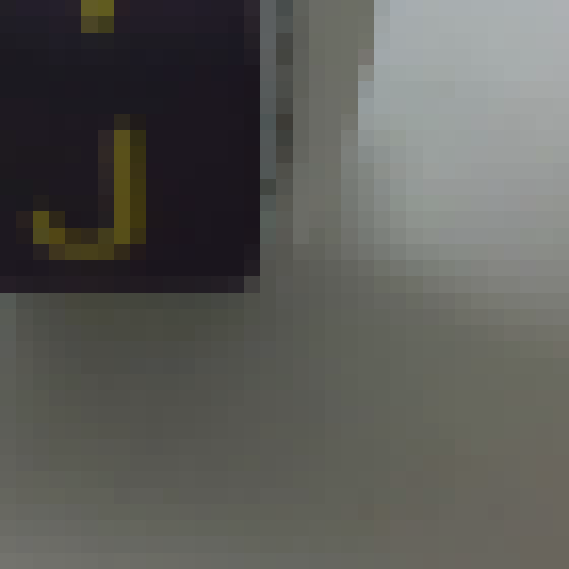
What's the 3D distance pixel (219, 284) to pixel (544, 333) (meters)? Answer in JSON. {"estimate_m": 0.035}
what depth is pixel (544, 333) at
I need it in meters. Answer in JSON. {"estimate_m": 0.185}
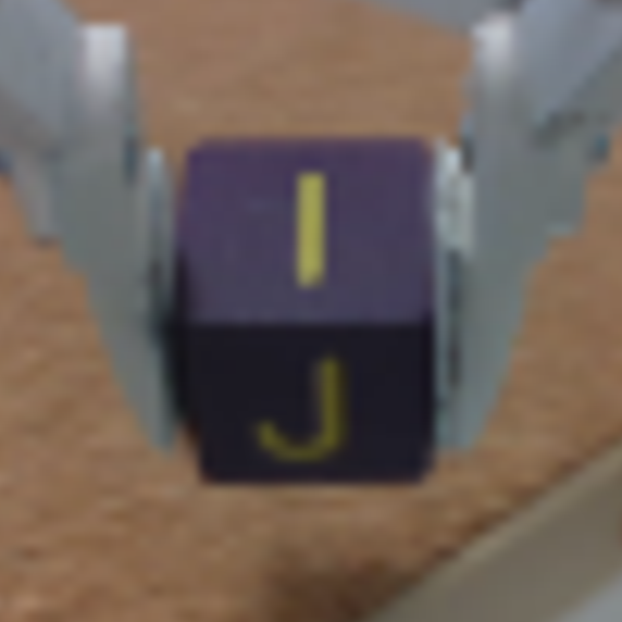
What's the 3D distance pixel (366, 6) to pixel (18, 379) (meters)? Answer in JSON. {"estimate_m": 0.237}
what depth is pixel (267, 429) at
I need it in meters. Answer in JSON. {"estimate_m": 0.197}
